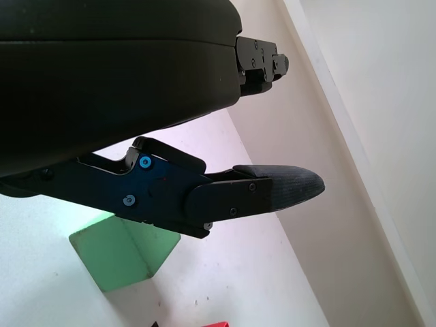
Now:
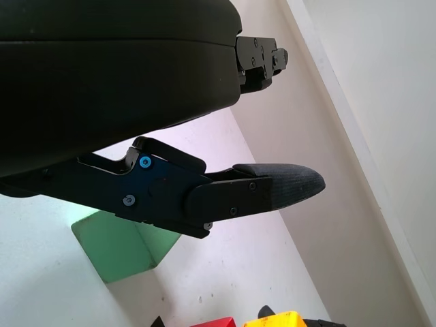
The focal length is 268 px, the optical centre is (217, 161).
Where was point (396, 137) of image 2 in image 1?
[392, 139]
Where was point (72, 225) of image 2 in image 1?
[70, 236]
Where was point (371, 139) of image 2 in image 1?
[367, 140]
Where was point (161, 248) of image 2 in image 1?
[157, 257]
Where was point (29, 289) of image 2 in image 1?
[28, 301]
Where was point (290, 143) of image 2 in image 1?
[287, 144]
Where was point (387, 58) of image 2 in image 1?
[383, 60]
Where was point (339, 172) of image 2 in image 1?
[335, 173]
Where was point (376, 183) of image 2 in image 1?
[371, 184]
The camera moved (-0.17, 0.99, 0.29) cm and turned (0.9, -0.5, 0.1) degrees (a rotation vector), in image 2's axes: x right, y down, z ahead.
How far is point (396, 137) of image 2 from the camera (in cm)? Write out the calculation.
Same point in image 1: (392, 139)
Lens distortion: small
With the camera's turn undone = (392, 139) rotated by (-0.9, 0.5, -0.1) degrees = (395, 143)
Shift in y = 143 - 137 = 6 px, too small to triangulate
Depth by eye ~ 54.7 cm
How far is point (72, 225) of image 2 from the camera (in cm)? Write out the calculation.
Same point in image 1: (70, 236)
Lens distortion: small
With the camera's turn undone = (70, 236) rotated by (-0.9, 0.5, -0.1) degrees = (73, 240)
Shift in y = 240 - 225 = 15 px
Pixels from centre = 240 - 161 = 79 px
Depth = (focal length * move down - pixels from centre * move ahead) / shift = (268 * 0.99 - 79 * 0.29) / 15 = (265.32 - 22.91) / 15 = 242.41 / 15 = 16.2 cm
